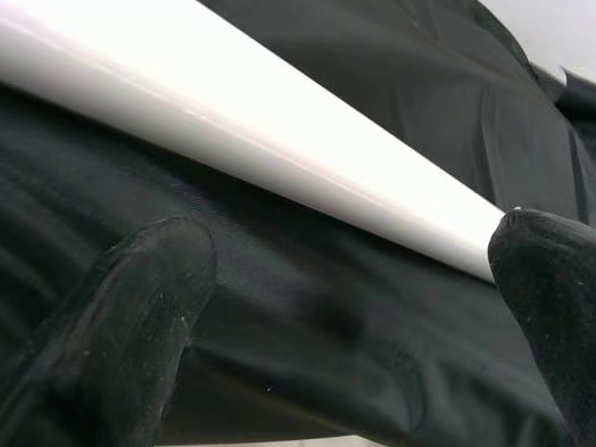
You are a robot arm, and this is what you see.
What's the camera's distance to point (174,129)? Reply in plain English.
102 mm or so.

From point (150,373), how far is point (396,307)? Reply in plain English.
They're about 93 mm apart.

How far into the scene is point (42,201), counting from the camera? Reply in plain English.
Point (42,201) sits about 98 mm away.

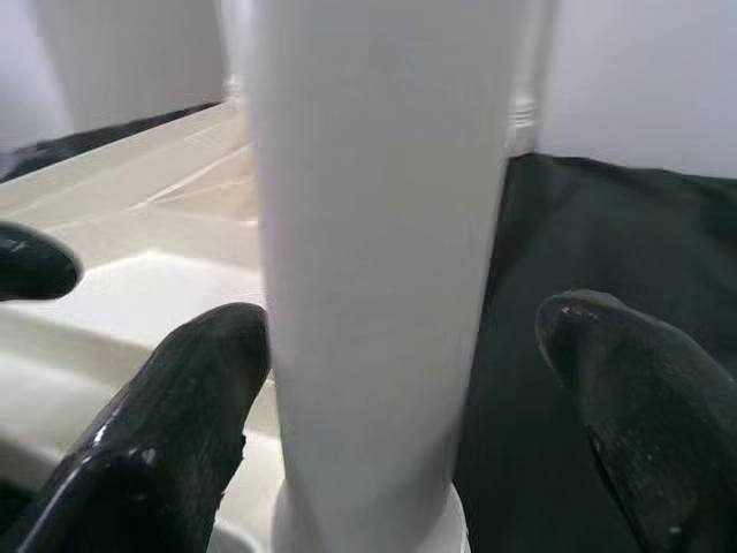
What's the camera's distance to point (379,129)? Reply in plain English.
60 mm or so.

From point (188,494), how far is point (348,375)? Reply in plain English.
They're about 28 mm apart.

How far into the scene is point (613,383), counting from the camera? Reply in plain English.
Point (613,383) sits about 74 mm away.

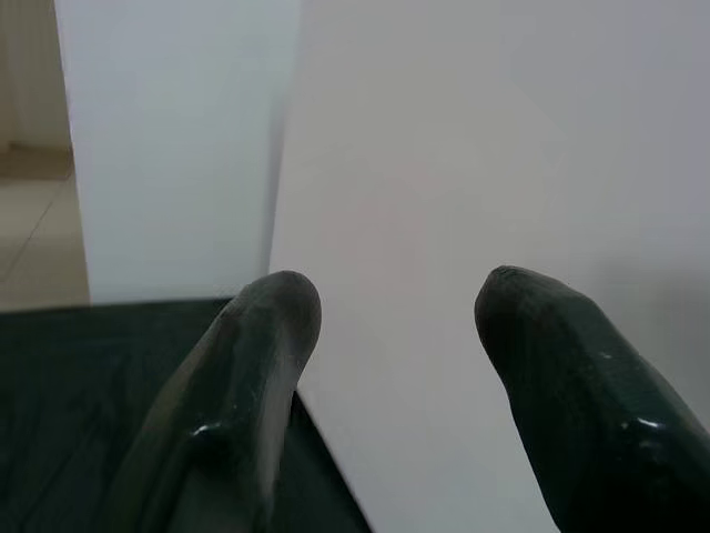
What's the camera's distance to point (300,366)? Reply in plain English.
89 mm or so.

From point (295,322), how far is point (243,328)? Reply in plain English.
They're about 15 mm apart.

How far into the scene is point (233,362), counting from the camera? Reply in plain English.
Point (233,362) sits about 63 mm away.

